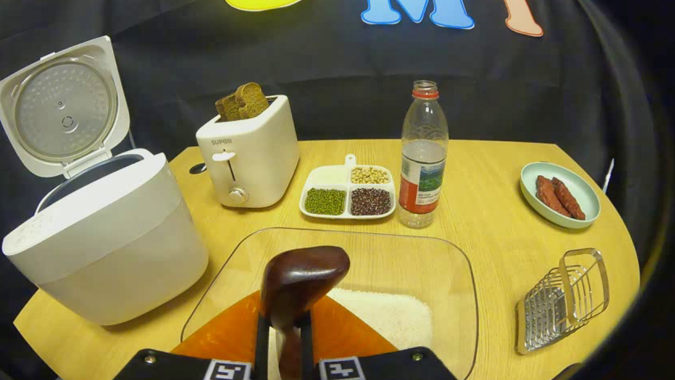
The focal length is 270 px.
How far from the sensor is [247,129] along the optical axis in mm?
356

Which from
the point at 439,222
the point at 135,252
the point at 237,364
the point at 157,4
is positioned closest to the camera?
the point at 237,364

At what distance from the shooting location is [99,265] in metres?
0.16

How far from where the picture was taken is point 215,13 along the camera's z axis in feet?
1.81

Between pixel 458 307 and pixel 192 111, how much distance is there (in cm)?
93.9

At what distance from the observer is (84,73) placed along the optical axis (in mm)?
210

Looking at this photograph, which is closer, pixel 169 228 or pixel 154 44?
pixel 169 228

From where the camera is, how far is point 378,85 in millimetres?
707

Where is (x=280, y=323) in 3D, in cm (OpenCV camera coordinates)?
(-2.3, 7.0, 10.4)

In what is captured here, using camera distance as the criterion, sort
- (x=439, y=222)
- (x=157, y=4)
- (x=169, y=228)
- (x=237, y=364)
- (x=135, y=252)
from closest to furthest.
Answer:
1. (x=237, y=364)
2. (x=135, y=252)
3. (x=169, y=228)
4. (x=439, y=222)
5. (x=157, y=4)

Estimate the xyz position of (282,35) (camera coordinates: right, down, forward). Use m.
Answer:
(-0.135, -0.514, 0.623)

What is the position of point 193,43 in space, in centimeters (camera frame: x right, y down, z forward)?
(-42.9, -54.0, 60.5)

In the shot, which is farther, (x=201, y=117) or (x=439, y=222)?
(x=201, y=117)

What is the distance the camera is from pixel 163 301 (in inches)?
9.21

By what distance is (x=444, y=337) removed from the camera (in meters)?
0.22

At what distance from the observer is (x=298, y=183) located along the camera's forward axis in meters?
0.52

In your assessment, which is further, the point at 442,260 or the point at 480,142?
the point at 480,142

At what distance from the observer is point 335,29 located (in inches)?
24.12

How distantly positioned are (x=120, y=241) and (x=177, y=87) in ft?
2.56

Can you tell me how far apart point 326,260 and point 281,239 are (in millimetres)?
309

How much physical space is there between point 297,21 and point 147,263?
2.504ft

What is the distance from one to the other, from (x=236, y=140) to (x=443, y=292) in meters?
0.37

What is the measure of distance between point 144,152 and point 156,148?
697mm
